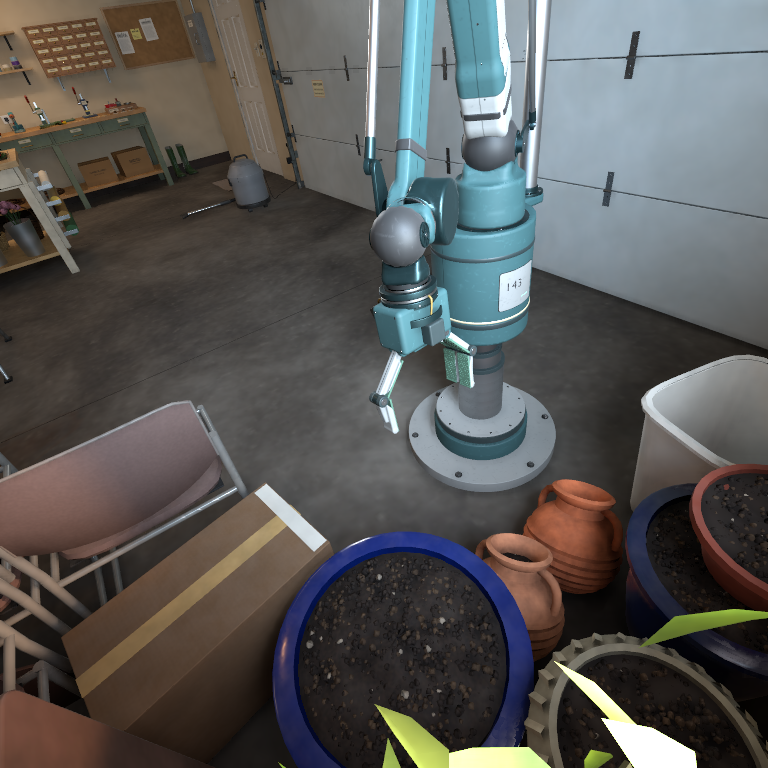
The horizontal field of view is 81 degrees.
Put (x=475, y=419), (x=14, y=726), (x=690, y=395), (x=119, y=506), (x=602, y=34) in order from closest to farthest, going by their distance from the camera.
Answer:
(x=14, y=726), (x=119, y=506), (x=690, y=395), (x=475, y=419), (x=602, y=34)

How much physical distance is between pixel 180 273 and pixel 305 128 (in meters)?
2.00

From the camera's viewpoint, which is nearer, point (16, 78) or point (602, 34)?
point (602, 34)

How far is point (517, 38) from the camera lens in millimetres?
2204

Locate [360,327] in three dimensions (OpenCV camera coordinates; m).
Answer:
(-0.133, -0.319, 2.516)

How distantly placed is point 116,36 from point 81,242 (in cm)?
289.7

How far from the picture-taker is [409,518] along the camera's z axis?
152.0 cm

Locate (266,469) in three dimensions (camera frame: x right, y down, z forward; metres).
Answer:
(-0.469, 0.342, 1.779)

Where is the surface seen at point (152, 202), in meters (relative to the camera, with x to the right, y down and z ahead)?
(-2.767, -2.169, 5.322)

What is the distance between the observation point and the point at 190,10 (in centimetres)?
541.8

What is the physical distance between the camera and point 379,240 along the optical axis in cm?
62.3

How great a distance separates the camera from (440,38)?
2.58 meters

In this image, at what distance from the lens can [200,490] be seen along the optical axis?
3.927ft

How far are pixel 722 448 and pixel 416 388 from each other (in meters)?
1.14

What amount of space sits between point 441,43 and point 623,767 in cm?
322.2

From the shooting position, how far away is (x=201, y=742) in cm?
102.0

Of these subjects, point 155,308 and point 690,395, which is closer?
point 690,395

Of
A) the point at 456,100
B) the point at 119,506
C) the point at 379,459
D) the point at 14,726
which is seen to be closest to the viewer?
the point at 14,726

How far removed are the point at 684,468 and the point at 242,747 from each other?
1292 millimetres

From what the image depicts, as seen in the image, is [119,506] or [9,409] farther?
[9,409]

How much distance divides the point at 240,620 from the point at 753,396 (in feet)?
4.92

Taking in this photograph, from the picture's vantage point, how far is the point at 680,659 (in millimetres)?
758

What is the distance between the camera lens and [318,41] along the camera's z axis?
353.2 centimetres
